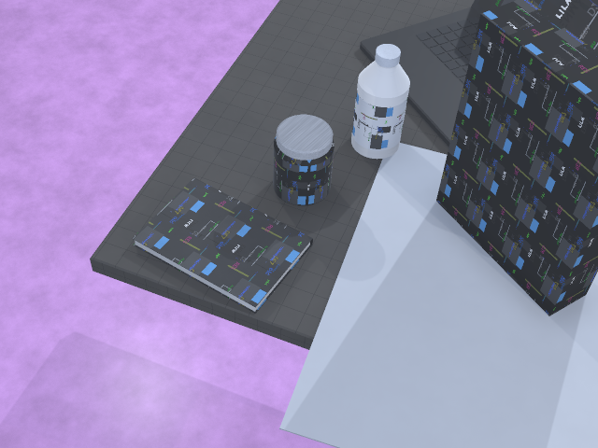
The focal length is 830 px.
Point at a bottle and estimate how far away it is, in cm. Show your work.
Position in the image: (380, 105)
Edge pixels: (356, 98), (405, 104)
Size in pixels = sqrt((405 - 356)^2 + (104 - 98)^2) = 49 px
True size: about 6.2 cm
Distance from the camera = focal length * true size / size in pixels = 830 * 6.2 / 49 = 105.0 cm
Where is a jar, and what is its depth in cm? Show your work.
Position in the image: (303, 160)
Edge pixels: (301, 205), (305, 115)
Size in pixels = sqrt((305 - 301)^2 + (205 - 115)^2) = 90 px
True size: about 11.2 cm
Distance from the camera = focal length * true size / size in pixels = 830 * 11.2 / 90 = 103.3 cm
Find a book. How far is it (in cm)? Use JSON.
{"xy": [223, 244], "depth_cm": 99.0}
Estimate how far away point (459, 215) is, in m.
1.029
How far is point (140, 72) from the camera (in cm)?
226.8
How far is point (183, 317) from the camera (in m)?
1.754
